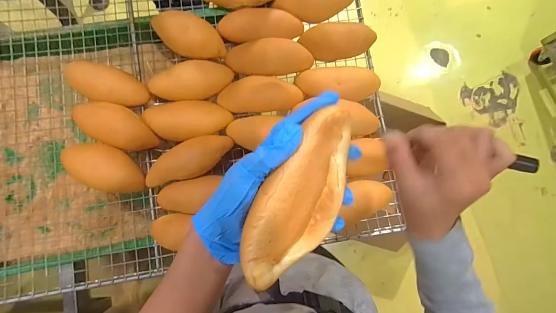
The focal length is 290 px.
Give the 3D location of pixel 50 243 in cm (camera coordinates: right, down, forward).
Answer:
(-41.3, 15.9, 53.9)

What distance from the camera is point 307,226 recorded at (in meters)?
0.239

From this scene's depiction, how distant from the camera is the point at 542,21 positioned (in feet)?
4.913

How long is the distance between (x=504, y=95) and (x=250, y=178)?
183.8 cm

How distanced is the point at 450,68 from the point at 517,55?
16.37 inches

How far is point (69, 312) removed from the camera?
1.001 m

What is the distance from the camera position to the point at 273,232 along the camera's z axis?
229 mm

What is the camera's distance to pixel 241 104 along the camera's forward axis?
53.8 centimetres

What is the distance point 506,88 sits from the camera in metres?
1.559

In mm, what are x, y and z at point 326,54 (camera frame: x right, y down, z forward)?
(94, -197, 570)

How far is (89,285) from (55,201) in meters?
0.196

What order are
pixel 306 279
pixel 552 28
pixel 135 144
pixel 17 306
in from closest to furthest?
pixel 306 279
pixel 135 144
pixel 17 306
pixel 552 28

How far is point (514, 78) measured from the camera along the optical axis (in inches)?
62.13

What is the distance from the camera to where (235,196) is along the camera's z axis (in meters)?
0.239

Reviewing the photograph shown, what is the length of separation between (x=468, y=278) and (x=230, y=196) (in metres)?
0.237

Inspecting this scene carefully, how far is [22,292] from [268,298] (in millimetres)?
417

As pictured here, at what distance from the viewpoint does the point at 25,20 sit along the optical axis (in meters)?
0.539

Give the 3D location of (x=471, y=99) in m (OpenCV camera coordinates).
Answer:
(1.009, -0.298, 1.515)

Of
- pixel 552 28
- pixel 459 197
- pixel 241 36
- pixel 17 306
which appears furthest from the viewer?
pixel 552 28

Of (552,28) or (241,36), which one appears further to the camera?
(552,28)

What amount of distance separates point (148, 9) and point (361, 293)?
61.9 centimetres

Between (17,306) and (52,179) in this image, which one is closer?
(52,179)

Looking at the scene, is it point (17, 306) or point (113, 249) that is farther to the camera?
point (17, 306)
